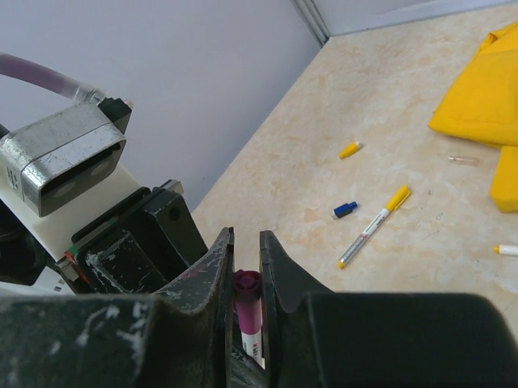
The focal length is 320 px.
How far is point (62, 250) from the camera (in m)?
0.153
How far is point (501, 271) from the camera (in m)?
0.309
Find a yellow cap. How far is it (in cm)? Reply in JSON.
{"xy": [398, 198], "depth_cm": 41.8}
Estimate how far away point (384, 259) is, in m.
0.391
